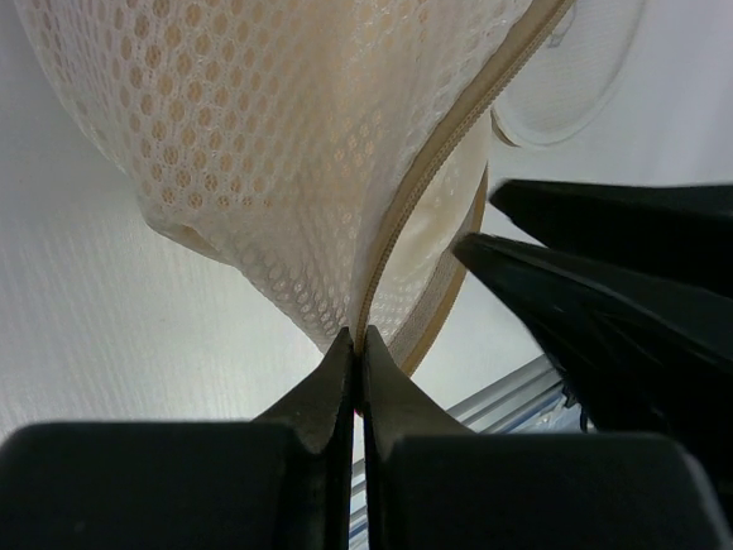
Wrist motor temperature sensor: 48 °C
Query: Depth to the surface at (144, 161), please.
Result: About 11.6 centimetres.
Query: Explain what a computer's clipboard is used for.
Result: It temporarily holds copied or cut data so that it can be pasted elsewhere.
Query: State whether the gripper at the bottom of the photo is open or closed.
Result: Closed, or nearly so
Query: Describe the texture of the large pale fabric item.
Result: It is a mesh with many small, rounded holes in a honeycomb-like pattern.
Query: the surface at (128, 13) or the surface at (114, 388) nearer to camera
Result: The surface at (128, 13), by the look of it.
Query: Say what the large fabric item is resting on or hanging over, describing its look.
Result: The fabric item is over a smooth, pale grey-white surface.
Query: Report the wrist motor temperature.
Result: The wrist motor temperature is 48 °C.
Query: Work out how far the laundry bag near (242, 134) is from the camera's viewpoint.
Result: Roughly 11.9 centimetres from the viewpoint.
